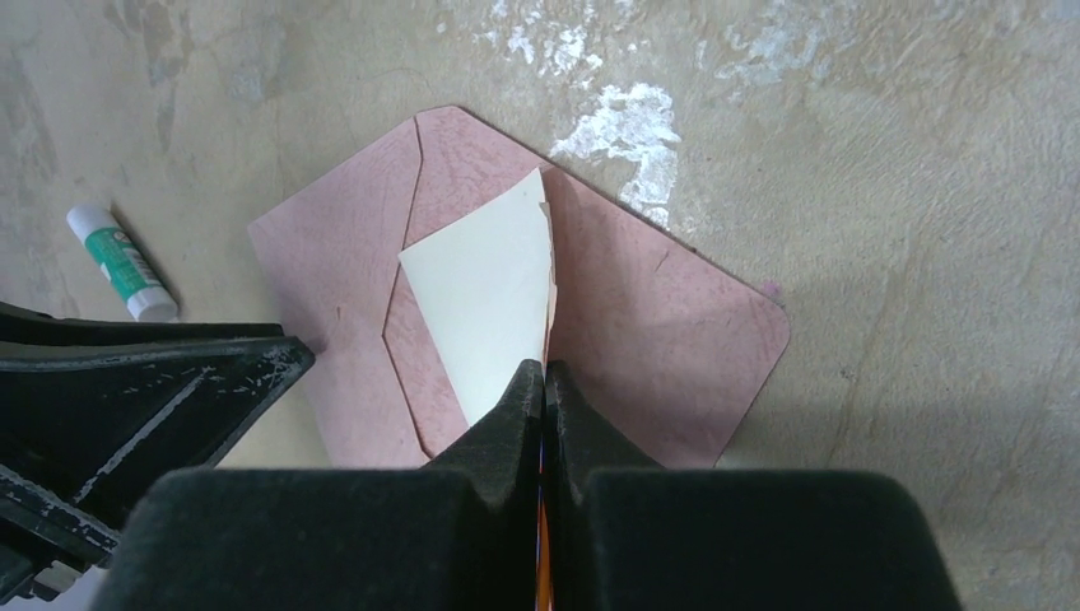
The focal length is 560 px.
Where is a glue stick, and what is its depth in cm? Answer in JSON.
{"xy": [121, 261], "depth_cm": 29.0}
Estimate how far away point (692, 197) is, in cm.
12.4
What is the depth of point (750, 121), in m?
0.11
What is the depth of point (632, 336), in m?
0.14
